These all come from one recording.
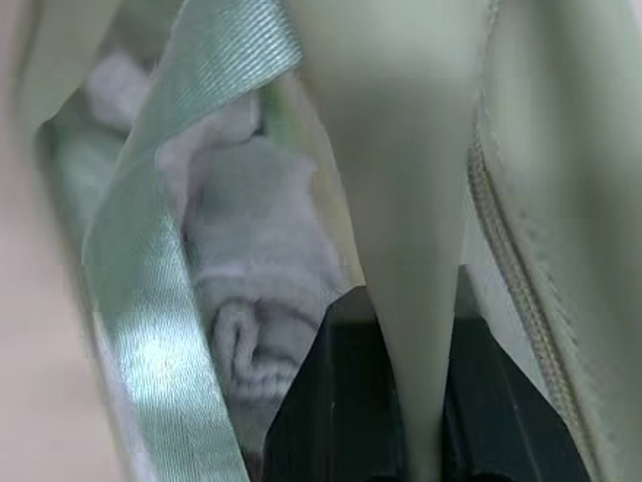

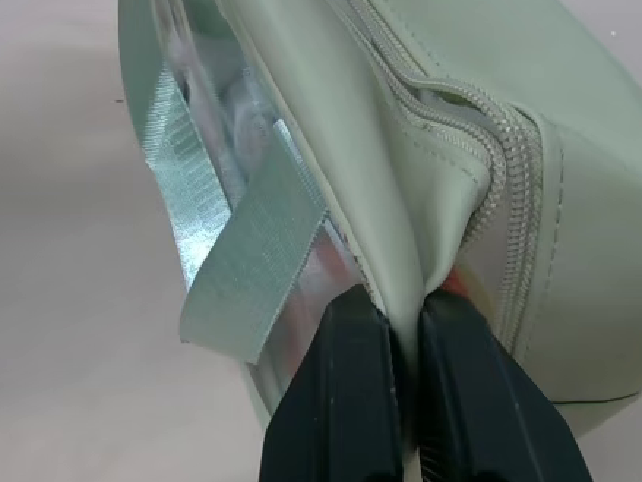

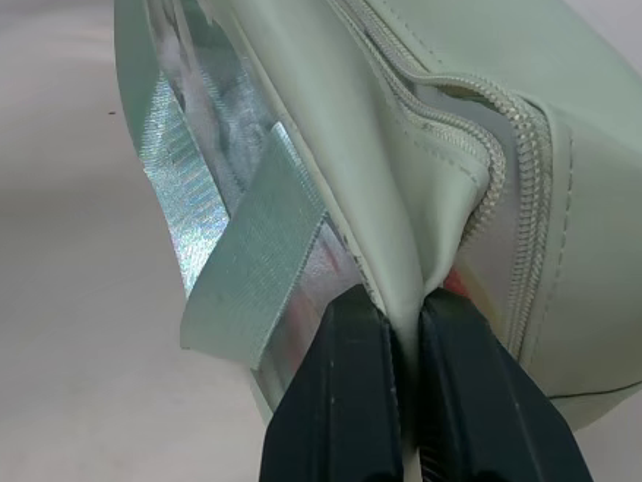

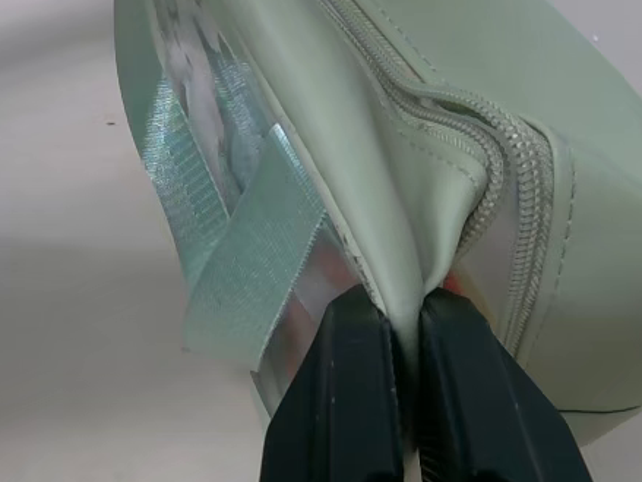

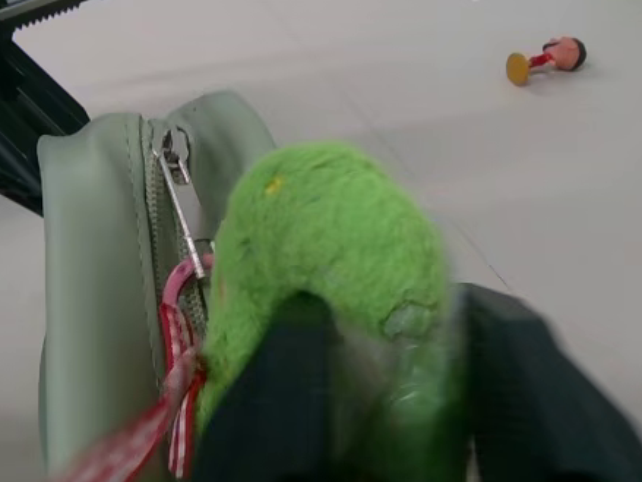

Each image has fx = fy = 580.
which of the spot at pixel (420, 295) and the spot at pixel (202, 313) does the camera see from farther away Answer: spot at pixel (202, 313)
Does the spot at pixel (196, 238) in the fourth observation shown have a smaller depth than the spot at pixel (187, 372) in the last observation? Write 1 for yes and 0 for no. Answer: 0
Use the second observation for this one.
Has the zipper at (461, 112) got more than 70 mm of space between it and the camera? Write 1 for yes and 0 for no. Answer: 1
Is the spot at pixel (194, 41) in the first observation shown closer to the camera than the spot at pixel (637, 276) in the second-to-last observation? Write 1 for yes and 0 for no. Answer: 1
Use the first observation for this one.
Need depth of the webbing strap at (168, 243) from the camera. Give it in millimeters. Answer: 113
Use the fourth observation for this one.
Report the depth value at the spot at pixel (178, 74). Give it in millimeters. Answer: 171
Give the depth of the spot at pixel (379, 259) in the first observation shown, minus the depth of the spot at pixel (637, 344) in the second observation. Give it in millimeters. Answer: -44
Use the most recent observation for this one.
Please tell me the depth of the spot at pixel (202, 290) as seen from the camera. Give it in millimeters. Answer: 131
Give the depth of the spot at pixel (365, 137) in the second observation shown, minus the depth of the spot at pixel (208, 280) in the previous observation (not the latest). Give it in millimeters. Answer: -46
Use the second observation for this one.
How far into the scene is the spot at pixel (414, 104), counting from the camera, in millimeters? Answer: 105
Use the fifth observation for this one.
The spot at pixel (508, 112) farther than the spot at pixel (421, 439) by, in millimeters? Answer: 307
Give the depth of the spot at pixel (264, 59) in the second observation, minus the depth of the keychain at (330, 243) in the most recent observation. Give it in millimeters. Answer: 28
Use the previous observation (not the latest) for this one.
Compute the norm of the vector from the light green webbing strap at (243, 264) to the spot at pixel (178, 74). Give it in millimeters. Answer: 72
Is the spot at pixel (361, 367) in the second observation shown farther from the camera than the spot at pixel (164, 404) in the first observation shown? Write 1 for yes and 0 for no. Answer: 0
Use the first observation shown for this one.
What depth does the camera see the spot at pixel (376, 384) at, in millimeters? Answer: 63
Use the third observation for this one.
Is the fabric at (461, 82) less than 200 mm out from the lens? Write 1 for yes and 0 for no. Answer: 1
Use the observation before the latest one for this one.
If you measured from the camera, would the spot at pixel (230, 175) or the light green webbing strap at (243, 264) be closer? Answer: light green webbing strap at (243, 264)
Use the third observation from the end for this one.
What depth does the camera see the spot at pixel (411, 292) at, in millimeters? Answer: 83
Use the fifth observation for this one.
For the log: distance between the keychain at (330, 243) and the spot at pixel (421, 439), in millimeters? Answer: 31
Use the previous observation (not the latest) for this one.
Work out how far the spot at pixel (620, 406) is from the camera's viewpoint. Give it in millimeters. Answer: 124
